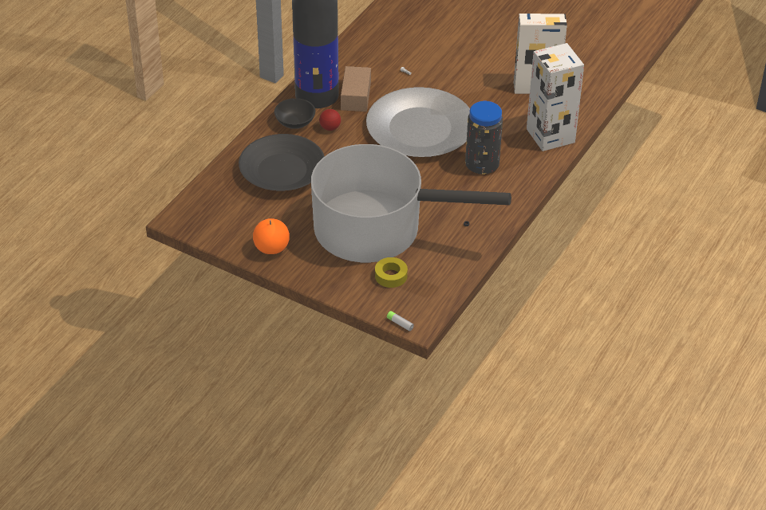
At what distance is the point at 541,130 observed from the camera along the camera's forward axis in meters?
3.247

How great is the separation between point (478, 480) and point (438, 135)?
83.1cm

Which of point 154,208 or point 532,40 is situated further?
point 154,208

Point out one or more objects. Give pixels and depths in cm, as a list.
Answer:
- battery (400, 320): 292.4 cm

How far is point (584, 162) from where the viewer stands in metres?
4.439

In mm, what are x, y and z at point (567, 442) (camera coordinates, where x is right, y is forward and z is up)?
(414, 3756, -422)

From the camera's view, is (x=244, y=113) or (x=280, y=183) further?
(x=244, y=113)

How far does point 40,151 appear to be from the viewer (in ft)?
14.603

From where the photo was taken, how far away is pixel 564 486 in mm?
3668

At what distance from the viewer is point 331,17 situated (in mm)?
3220

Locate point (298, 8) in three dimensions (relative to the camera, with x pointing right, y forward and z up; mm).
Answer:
(-161, 3203, 472)

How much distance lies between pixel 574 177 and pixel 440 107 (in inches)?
43.97

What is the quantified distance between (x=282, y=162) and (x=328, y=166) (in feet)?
0.544

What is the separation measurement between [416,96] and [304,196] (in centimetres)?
35.9

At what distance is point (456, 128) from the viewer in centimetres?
330.4

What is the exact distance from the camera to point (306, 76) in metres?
3.307

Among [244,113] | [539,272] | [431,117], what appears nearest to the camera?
[431,117]

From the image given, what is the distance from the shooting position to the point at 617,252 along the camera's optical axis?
419.6 centimetres
